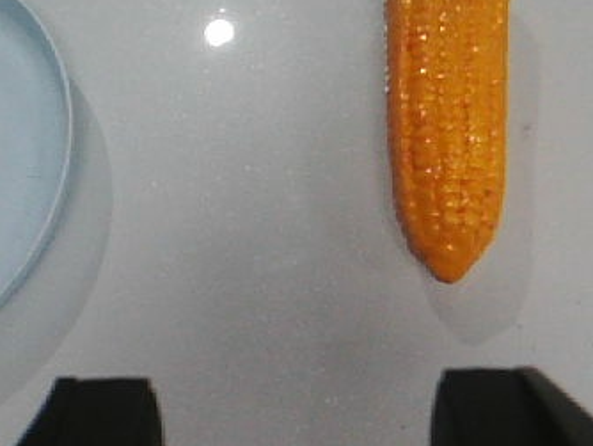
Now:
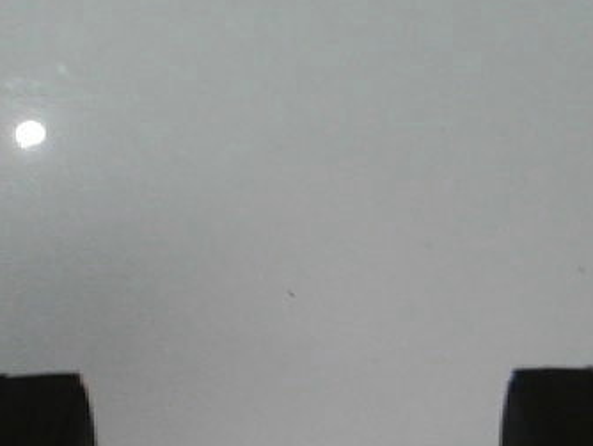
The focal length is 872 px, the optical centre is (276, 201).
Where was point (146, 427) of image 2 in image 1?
[368, 56]
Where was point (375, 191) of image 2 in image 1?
out of view
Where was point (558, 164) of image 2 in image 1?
out of view
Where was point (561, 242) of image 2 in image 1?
out of view
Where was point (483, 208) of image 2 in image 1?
out of view
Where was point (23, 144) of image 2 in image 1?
out of view
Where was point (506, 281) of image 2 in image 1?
out of view
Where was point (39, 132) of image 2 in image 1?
out of view
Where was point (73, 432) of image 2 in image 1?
on the gripper
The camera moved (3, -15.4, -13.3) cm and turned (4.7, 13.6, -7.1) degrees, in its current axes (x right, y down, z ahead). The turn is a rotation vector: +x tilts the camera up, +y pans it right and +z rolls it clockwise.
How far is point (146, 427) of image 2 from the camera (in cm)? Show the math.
Same point in image 1: (368, 56)
Lens distortion: small
Without the rotation = (368, 56) rotated by (-4.7, -13.6, 7.1) degrees = (173, 128)
Shift in y = 128 - 427 = -299 px
Pixels from centre = 128 - 201 = -73 px
Depth = (focal length * move down - pixels from centre * move ahead) / shift = (872 * (-15.4) - (-73) * (-13.3)) / (-299) = (-13428.8 - 970.9) / (-299) = -14399.7 / (-299) = 48.2 cm
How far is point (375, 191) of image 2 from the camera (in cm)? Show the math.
Same point in image 1: out of view, so can't triangulate
Depth by eye ≈ 56.5 cm
